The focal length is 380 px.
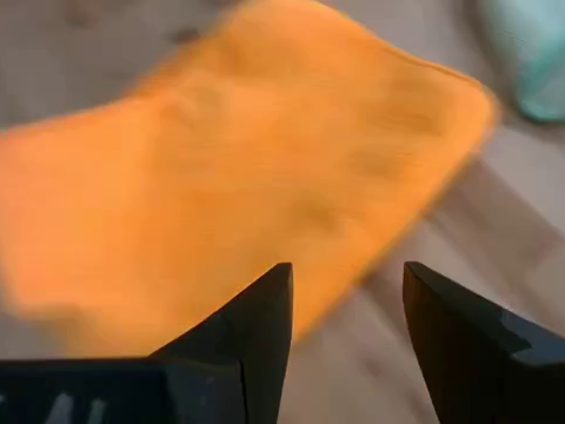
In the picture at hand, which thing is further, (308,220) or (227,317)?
(308,220)

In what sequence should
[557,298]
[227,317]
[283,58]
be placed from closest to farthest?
[227,317], [557,298], [283,58]

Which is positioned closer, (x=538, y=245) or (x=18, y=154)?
(x=538, y=245)

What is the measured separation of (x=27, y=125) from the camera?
8.53 inches

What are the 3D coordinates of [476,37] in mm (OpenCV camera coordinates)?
(112, -102, 210)

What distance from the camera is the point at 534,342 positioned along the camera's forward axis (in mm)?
58

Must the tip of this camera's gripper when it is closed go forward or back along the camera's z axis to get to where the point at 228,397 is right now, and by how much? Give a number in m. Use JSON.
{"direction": "back", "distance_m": 0.055}

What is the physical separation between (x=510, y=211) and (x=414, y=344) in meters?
0.105

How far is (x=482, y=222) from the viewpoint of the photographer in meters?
0.163

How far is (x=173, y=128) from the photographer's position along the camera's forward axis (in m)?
0.189

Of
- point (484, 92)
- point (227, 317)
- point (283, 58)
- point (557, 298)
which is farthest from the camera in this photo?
point (283, 58)

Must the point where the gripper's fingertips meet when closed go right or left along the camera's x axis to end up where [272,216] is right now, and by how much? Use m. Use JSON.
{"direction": "left", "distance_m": 0.024}

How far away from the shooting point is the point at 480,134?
0.542 feet

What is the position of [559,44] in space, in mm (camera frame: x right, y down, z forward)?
(143, -87, 183)

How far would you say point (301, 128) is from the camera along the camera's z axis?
18.1 centimetres

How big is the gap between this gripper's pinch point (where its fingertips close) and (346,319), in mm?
51

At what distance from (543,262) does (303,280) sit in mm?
103

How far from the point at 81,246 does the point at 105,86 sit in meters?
0.104

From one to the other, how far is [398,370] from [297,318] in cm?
4.3

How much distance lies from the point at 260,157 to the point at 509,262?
0.119 meters

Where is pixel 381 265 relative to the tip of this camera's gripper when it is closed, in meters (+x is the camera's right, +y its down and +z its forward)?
(0.023, 0.004, 0.052)

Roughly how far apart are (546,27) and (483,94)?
6.2 cm

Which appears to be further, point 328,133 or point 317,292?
point 328,133

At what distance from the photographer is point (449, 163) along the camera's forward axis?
0.160 meters

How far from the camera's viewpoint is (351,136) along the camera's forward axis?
17.4cm

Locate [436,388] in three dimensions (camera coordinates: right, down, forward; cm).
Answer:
(3.4, 3.9, 8.1)

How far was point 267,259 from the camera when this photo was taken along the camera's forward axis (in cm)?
15.8
